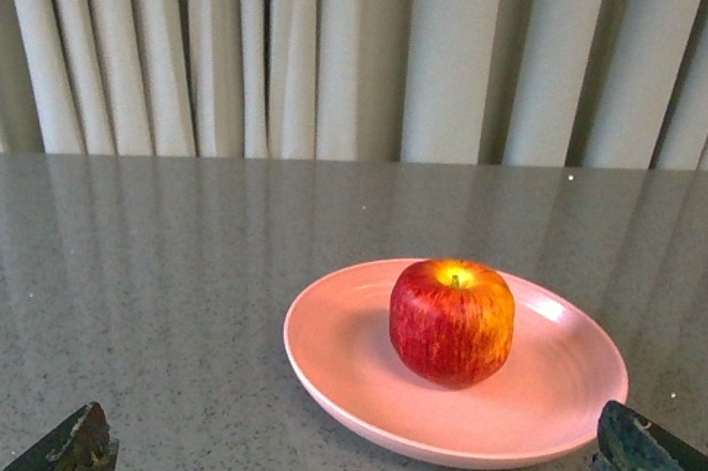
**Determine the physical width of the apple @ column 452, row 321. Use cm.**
6.7cm

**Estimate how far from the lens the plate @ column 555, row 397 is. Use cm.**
32.7cm

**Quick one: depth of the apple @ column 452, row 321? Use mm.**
305mm

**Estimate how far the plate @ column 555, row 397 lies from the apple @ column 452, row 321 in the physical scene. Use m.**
0.081m

